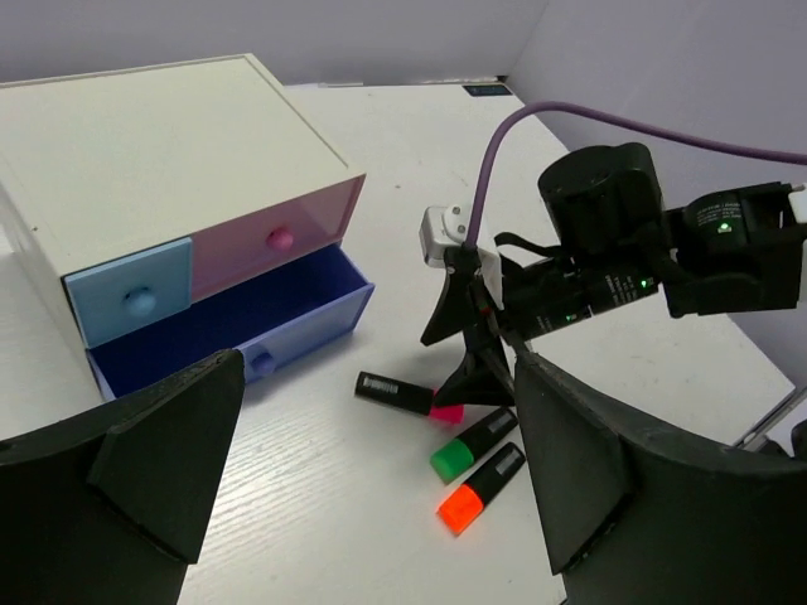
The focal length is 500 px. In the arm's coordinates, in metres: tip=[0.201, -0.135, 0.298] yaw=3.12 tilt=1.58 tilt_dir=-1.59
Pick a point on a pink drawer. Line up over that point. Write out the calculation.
Pink drawer: pixel (245, 246)
Where the gripper would land: (257, 566)
Offset right in the image ≈ -0.059 m
Offset up in the image ≈ 0.188 m
Image right, in the arm's axes = (cos(yaw), sin(yaw)) = (cos(3.12), sin(3.12)) = (-1.000, 0.022)
Image up, in the arm's axes = (-sin(yaw), cos(yaw)) = (-0.022, -1.000)
Move = offset right * image right + offset up * image up = -0.059 * (-1.000, 0.022) + 0.188 * (-0.022, -1.000) = (0.055, -0.189) m
Target = tip + move = (0.201, -0.135) + (0.055, -0.189) = (0.256, -0.324) m
Distance to move = sqrt(0.055^2 + (-0.189)^2) = 0.197 m
Already lined up (within 0.02 m)? 0.197 >= 0.02, so no
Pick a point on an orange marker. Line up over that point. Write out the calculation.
Orange marker: pixel (483, 485)
Where the gripper would land: (257, 566)
Offset right in the image ≈ 0.181 m
Offset up in the image ≈ 0.076 m
Image right, in the arm's axes = (cos(yaw), sin(yaw)) = (cos(3.12), sin(3.12)) = (-1.000, 0.022)
Image up, in the arm's axes = (-sin(yaw), cos(yaw)) = (-0.022, -1.000)
Move = offset right * image right + offset up * image up = 0.181 * (-1.000, 0.022) + 0.076 * (-0.022, -1.000) = (-0.183, -0.072) m
Target = tip + move = (0.201, -0.135) + (-0.183, -0.072) = (0.018, -0.207) m
Distance to move = sqrt((-0.183)^2 + (-0.072)^2) = 0.197 m
Already lined up (within 0.02 m)? 0.197 >= 0.02, so no
